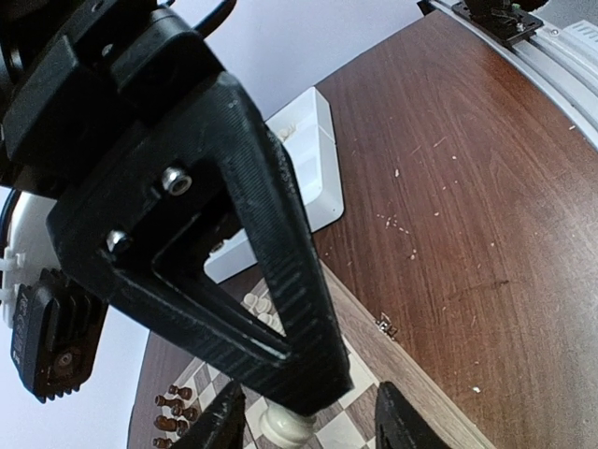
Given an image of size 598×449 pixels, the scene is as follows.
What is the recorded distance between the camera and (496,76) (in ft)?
0.932

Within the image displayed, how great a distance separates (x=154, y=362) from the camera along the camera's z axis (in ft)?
1.515

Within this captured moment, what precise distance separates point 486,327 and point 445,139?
195 millimetres

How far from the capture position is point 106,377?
45.5cm

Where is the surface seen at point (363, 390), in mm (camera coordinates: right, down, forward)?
(38, 107, 195)

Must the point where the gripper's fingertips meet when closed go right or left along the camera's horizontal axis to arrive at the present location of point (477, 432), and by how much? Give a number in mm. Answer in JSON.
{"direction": "right", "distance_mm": 102}

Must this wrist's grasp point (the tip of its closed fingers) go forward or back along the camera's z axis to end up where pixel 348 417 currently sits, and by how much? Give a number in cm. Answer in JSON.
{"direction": "forward", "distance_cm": 9.8}

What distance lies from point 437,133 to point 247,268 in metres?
0.289

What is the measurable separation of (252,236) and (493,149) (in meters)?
0.270

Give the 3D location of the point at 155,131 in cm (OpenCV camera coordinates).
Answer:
(-3.4, -2.3, 6.1)

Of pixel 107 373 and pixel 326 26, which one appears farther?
pixel 326 26

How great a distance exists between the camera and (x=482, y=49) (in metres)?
0.321

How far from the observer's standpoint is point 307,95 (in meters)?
0.492

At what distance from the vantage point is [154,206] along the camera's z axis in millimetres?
65

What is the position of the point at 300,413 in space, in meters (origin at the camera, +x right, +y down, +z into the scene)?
(-0.002, 0.044, 0.068)

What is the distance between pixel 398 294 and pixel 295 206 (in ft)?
0.668

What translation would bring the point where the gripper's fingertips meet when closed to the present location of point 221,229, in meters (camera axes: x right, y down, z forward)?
(-0.029, -0.054, 0.005)

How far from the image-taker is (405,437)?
2.39 inches

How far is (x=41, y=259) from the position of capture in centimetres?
9.1

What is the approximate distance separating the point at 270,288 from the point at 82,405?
0.584m

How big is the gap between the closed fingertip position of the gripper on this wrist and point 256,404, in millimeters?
188

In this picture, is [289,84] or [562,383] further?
[289,84]

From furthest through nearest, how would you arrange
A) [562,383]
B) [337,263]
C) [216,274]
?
[216,274] > [337,263] > [562,383]

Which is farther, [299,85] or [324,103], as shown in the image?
[299,85]

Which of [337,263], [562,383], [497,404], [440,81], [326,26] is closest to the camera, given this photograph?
[562,383]

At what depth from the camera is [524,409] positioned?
0.139 meters

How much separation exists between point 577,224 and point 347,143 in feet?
0.987
